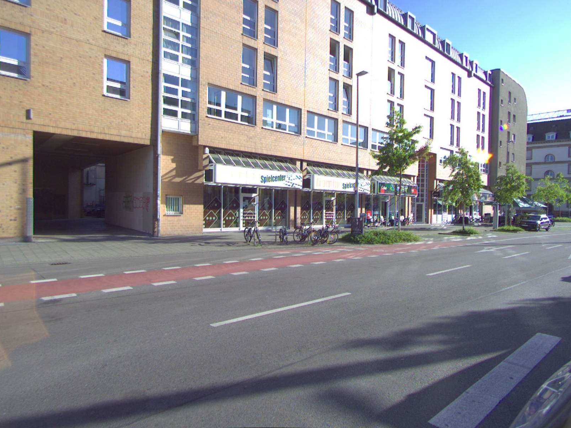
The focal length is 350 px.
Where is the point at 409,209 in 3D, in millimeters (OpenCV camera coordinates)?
(12117, -385, 35291)

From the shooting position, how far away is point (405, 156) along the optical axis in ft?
66.4

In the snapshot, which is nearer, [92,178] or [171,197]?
[171,197]

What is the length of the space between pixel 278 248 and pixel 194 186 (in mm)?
6958

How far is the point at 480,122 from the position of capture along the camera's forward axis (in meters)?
45.5

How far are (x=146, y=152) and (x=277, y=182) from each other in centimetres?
783

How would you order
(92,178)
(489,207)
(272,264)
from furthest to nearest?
(489,207), (92,178), (272,264)

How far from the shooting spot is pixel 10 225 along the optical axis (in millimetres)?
13180

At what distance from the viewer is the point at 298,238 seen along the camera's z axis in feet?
60.6

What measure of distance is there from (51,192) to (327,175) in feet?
72.4

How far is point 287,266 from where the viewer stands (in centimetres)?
987

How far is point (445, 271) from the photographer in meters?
9.16

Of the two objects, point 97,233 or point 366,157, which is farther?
point 366,157

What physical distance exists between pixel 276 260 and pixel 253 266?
4.50 ft

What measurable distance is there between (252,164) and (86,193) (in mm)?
23435

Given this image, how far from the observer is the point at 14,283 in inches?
277

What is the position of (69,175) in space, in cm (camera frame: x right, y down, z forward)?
(-1798, -308, 2858)

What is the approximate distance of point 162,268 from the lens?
9142 millimetres

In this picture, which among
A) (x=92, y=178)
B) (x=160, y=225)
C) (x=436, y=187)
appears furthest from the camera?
(x=436, y=187)

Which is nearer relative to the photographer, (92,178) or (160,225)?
(160,225)

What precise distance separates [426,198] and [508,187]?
283 inches

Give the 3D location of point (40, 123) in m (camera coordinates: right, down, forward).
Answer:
(-9.84, -3.50, 13.74)

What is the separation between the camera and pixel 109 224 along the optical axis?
2091 cm
